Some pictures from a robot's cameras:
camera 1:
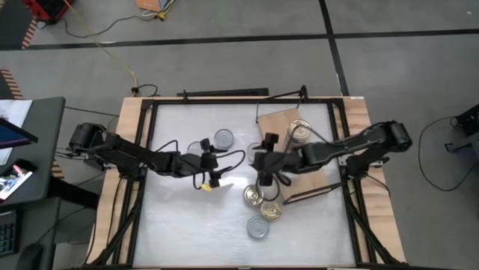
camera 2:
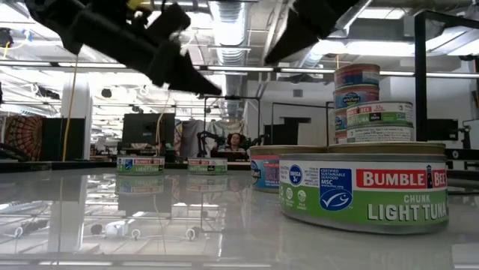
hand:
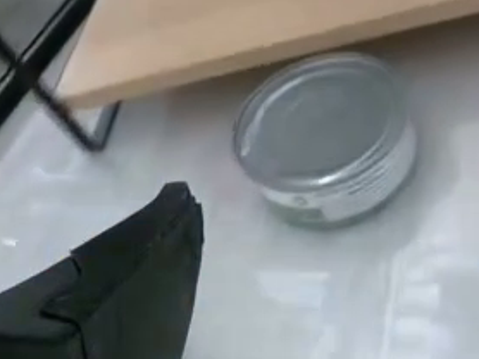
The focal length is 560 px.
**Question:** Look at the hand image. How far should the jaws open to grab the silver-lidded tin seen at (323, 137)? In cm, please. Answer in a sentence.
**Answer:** The true width of the silver-lidded tin seen at (323, 137) is 8.0 cm.

